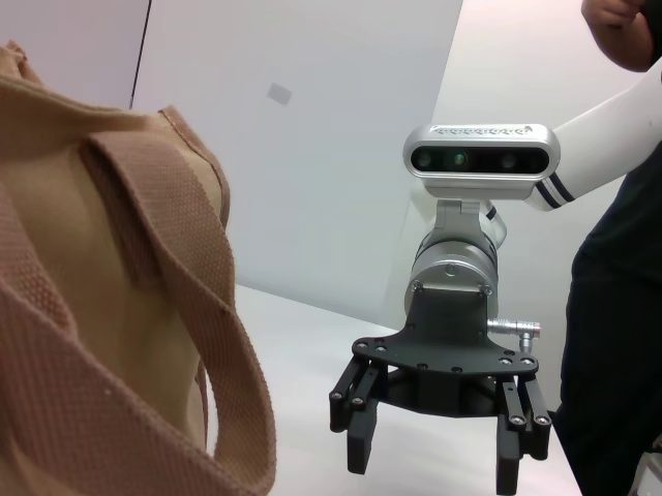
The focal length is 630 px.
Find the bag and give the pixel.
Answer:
(83, 309)

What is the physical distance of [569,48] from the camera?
1711mm

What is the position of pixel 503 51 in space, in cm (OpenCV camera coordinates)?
(48.4, -54.1, 171.8)

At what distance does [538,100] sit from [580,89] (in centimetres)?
11.5

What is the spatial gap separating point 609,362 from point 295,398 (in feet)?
1.655

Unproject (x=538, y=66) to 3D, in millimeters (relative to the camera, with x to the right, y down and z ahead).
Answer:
(581, -501, 1724)

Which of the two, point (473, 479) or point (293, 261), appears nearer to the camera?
point (473, 479)

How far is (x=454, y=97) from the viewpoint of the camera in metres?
1.746

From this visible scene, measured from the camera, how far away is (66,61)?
766 mm

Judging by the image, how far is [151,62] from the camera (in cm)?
91.8

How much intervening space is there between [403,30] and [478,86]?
906mm

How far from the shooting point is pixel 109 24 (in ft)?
2.719

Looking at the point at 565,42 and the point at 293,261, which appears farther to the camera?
the point at 565,42

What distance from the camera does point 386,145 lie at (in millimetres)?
935

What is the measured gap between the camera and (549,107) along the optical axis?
1.746 metres

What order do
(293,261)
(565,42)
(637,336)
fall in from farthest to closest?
1. (565,42)
2. (293,261)
3. (637,336)

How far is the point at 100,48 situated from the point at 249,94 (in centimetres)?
21.0

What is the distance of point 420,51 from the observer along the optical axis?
0.905 m
